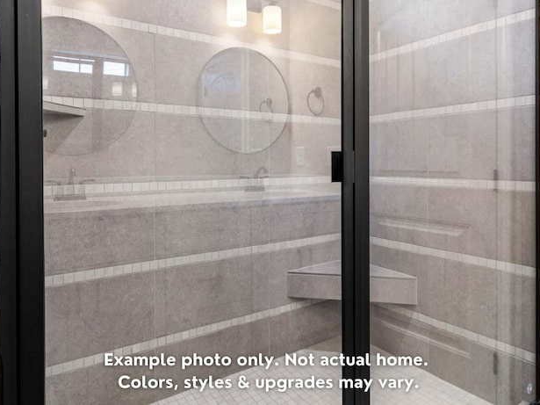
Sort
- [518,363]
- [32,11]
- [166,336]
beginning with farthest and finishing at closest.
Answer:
[518,363] → [166,336] → [32,11]

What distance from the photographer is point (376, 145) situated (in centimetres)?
130

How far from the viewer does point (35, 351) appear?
33.8 inches

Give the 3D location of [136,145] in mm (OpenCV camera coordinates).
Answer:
(-298, -127, 949)

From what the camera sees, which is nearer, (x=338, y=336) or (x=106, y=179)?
(x=106, y=179)

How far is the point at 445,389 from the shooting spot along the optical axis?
1415 mm

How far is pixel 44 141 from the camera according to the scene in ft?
2.80

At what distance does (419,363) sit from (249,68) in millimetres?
1055

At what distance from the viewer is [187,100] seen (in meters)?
1.01

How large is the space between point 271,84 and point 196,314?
628 mm

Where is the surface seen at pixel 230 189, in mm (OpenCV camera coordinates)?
(-101, -34, 1084)

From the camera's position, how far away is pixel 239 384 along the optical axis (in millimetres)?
1102

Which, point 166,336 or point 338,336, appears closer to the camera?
point 166,336

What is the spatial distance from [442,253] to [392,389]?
47 cm

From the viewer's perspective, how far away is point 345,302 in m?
1.29

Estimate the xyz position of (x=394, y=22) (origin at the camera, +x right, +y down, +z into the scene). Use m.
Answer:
(0.38, -0.55, 1.31)

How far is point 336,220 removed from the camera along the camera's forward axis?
1278mm

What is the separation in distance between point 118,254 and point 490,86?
1.39m

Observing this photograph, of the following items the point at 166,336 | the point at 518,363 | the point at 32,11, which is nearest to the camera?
the point at 32,11

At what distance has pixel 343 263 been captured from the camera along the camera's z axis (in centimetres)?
128

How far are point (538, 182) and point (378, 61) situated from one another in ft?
3.03

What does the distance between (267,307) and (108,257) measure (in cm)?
45

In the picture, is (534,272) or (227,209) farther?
(534,272)
